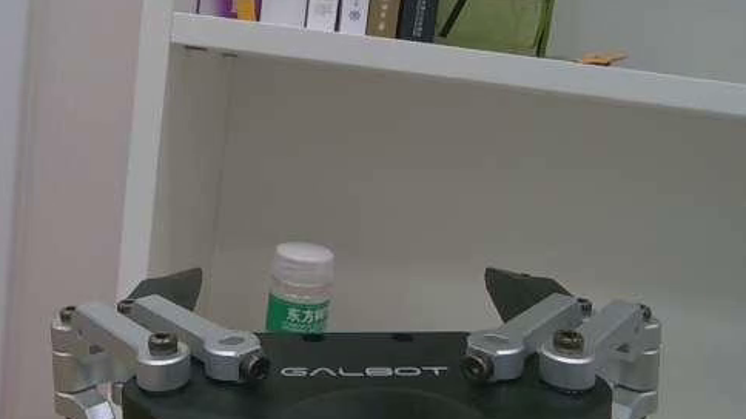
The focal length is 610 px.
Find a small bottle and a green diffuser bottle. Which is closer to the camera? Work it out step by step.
Small bottle: at (302, 270), depth: about 38.9 cm
Green diffuser bottle: at (501, 16), depth: about 46.5 cm
Comparison: 38.9 < 46.5
Answer: small bottle
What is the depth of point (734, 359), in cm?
61.6
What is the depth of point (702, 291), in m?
0.611
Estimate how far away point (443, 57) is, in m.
0.356
